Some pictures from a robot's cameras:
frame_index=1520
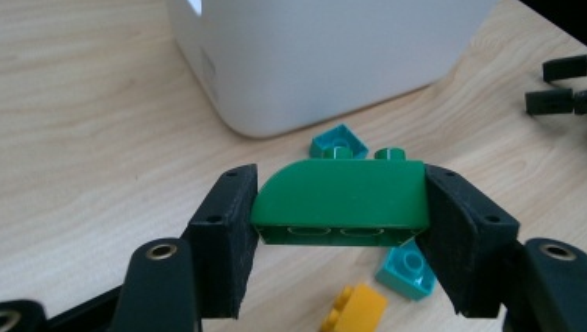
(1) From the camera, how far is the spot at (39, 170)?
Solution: about 22.9 cm
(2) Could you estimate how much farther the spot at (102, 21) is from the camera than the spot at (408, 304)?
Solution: about 11.1 cm
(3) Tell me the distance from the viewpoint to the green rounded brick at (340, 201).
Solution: about 9.0 cm
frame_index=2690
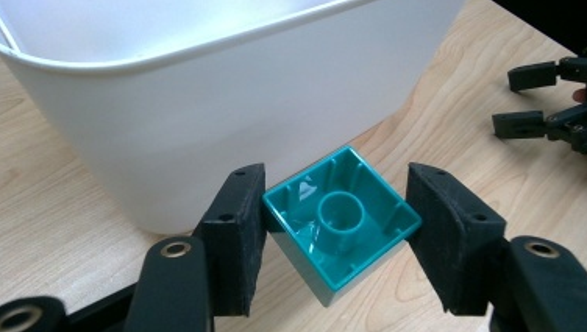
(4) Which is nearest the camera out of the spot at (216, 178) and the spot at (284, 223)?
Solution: the spot at (284, 223)
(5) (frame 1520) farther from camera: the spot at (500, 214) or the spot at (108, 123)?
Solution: the spot at (108, 123)
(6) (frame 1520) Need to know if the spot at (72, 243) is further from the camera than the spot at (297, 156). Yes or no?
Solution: no
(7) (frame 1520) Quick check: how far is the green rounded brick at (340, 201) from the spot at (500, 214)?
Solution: about 3.7 cm
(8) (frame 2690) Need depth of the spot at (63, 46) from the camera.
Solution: about 24.0 cm
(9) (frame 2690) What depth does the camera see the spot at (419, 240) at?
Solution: about 9.1 cm
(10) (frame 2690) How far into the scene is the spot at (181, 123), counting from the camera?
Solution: about 12.7 cm
